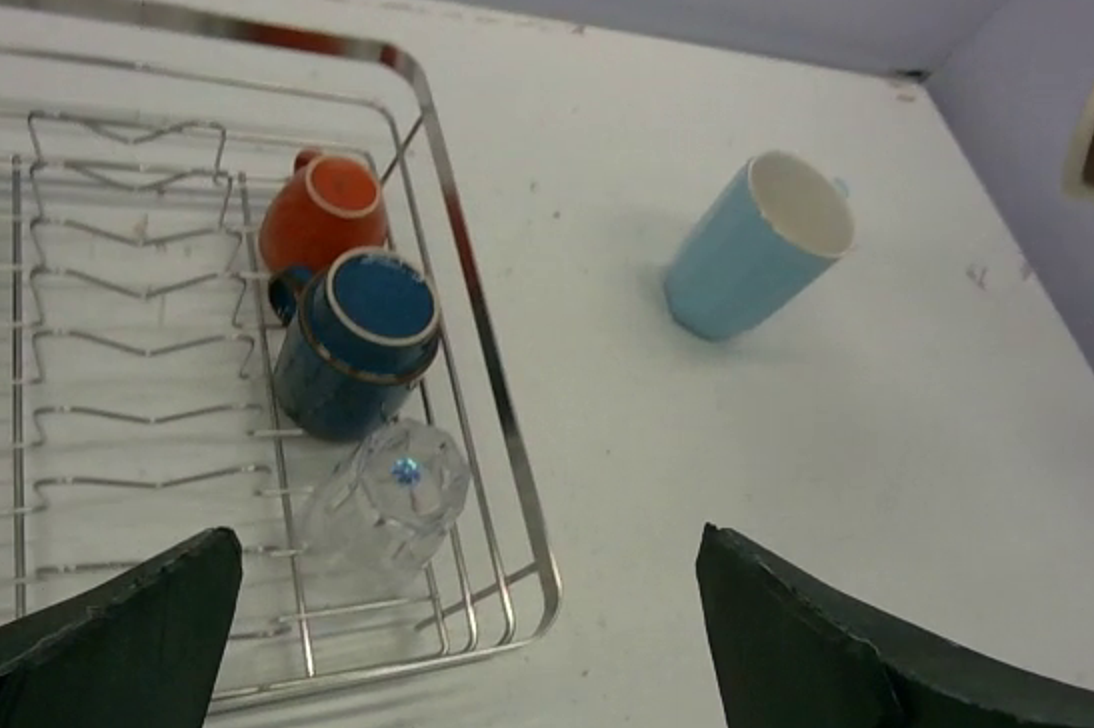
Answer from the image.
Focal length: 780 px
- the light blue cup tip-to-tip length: 13 centimetres.
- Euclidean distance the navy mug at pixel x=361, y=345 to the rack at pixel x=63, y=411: 16 centimetres.
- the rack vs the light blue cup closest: The rack.
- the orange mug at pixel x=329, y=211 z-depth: 37 centimetres.
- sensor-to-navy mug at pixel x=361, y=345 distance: 32 centimetres.
